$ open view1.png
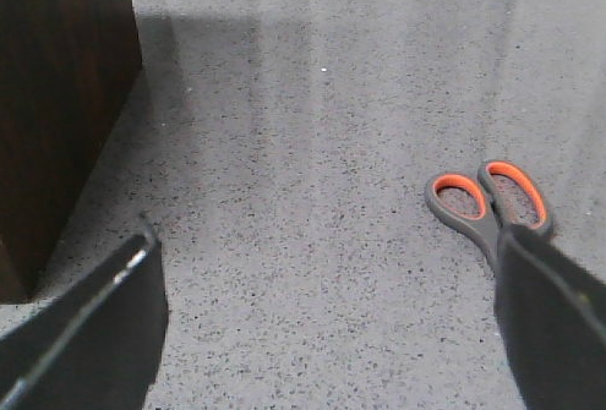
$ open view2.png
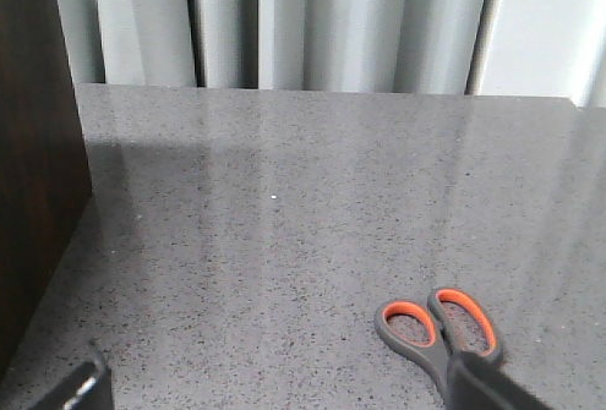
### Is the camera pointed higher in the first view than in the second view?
No.

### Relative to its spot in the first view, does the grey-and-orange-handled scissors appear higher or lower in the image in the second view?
Lower.

